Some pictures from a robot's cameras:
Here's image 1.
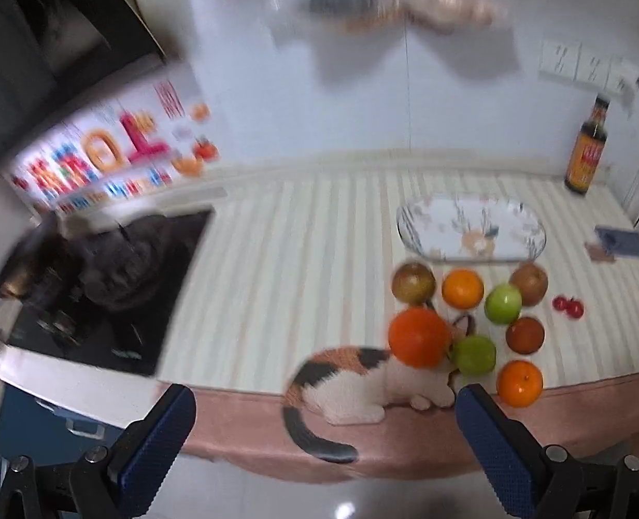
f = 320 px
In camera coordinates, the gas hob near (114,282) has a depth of 22.6 inches.
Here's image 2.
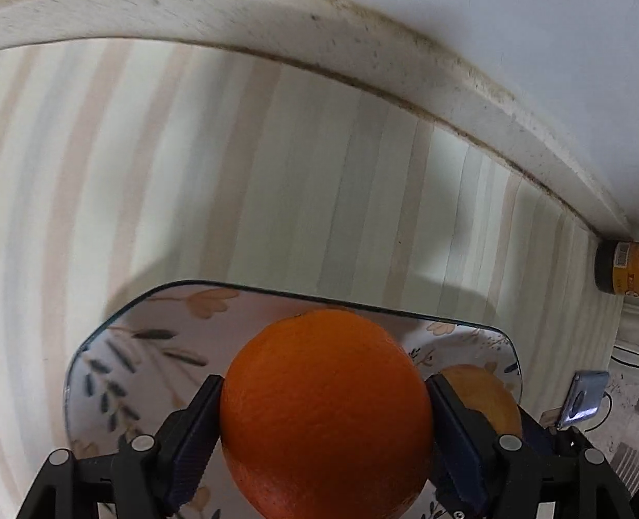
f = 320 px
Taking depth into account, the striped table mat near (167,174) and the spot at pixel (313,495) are 5.4 inches apart.
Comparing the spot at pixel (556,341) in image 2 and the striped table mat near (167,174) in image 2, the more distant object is the spot at pixel (556,341) in image 2.
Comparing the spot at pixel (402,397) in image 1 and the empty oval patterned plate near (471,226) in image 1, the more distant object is the empty oval patterned plate near (471,226) in image 1.
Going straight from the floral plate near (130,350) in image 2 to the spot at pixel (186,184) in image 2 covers 3.0 inches.
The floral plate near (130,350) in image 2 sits 4.4 inches from the camera.
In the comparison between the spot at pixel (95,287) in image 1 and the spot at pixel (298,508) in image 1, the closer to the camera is the spot at pixel (95,287) in image 1.
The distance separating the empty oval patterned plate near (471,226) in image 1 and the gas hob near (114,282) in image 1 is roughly 28.3 inches.
